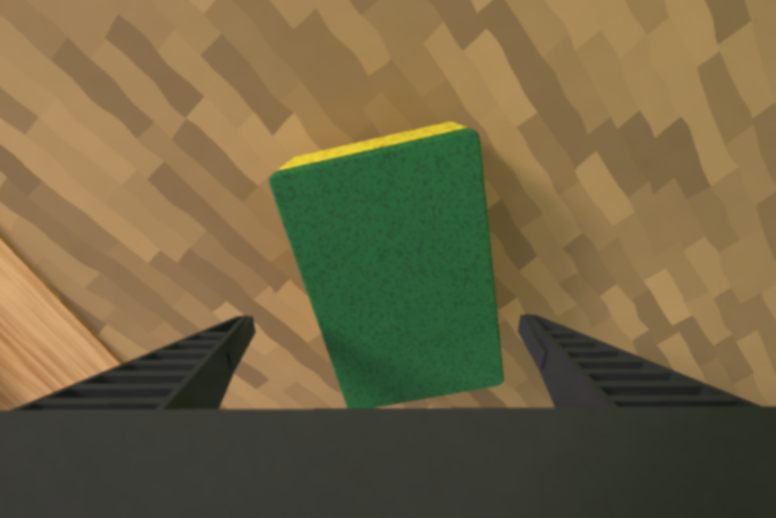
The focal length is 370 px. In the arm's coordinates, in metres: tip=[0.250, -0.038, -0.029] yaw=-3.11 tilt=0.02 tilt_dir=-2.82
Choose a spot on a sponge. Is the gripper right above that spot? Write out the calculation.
Sponge: pixel (397, 262)
Spot straight below the gripper: (385, 302)
Error right in the picture ≈ 0.004 m
Error up in the picture ≈ 0.015 m
Picture right, in the arm's axes = (cos(yaw), sin(yaw)) = (cos(-3.11), sin(-3.11)) = (-1.000, -0.032)
Picture up, in the arm's axes = (-sin(yaw), cos(yaw)) = (0.032, -1.000)
Move = error right * picture right + error up * picture up = 0.004 * (-1.000, -0.032) + 0.015 * (0.032, -1.000) = (-0.004, -0.015) m
New position = tip + move = (0.250, -0.038) + (-0.004, -0.015) = (0.246, -0.053) m
Distance to move = sqrt((-0.004)^2 + (-0.015)^2) = 0.016 m
Lined up (within 0.02 m)? 0.016 < 0.02, so yes
